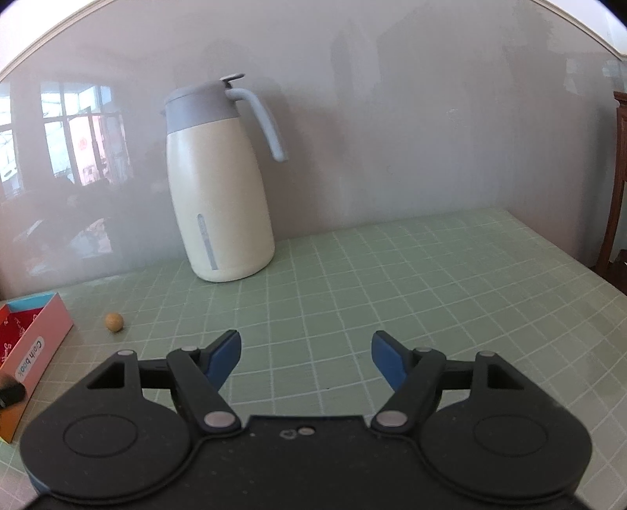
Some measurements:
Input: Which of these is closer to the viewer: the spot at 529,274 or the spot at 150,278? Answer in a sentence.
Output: The spot at 529,274 sits closer.
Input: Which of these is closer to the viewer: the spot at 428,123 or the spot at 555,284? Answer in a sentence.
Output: The spot at 555,284 sits closer.
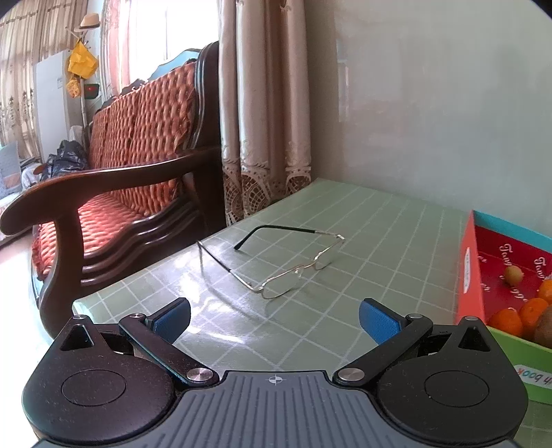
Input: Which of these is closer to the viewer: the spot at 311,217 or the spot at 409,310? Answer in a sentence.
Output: The spot at 409,310 sits closer.
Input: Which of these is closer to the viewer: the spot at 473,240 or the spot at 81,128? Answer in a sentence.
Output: The spot at 473,240 sits closer.
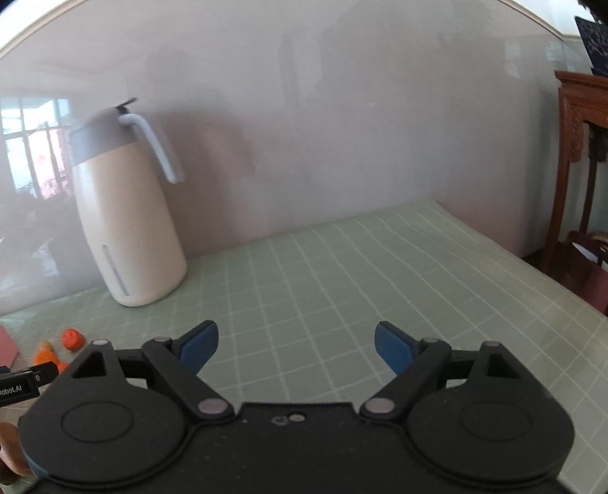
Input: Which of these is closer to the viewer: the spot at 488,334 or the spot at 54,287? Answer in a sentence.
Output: The spot at 488,334 sits closer.
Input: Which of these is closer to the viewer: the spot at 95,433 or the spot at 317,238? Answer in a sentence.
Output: The spot at 95,433 sits closer.
